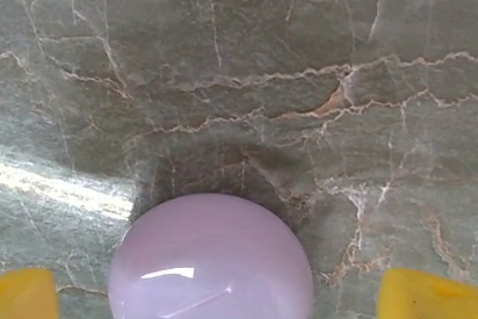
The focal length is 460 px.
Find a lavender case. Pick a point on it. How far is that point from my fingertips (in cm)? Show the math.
Where the fingertips would meet: at (216, 288), depth ≈ 9.3 cm
Lavender case: at (210, 284), depth ≈ 10.0 cm
Forward = object depth - fingertip depth = 10.0 - 9.3 = 0.7 cm
Right of the fingertips ≈ -0.1 cm
Down from the fingertips ≈ 0.2 cm
Distance = sqrt(forward^2 + right^2 + down^2) = sqrt(0.7^2 + (-0.1)^2 + 0.2^2) = 0.7 cm
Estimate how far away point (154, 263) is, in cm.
10.1
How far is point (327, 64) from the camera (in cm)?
10.1
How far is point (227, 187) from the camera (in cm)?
11.4
